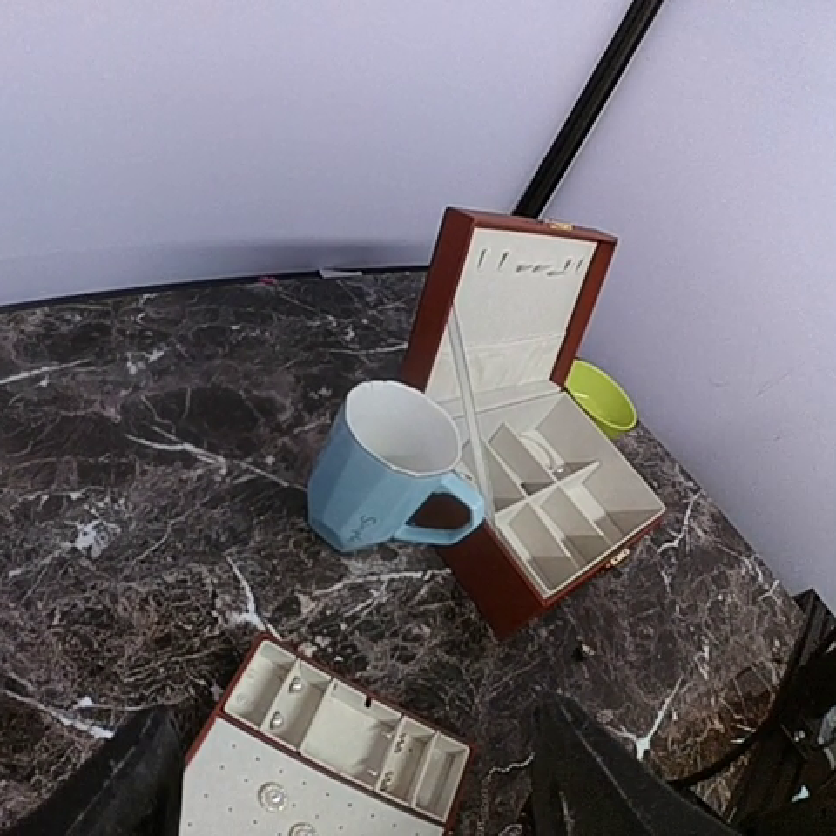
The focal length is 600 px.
In the wrist camera view, aligning the jaws with the box at column 298, row 753 takes a move of 2.8 cm left and 20.0 cm down.
The blue mug has a depth from the camera of 40.9 cm.
The lateral correction needed for the blue mug is to the right.
The box at column 298, row 753 lies ahead of the gripper tips, along the gripper axis, by 13.2 cm.
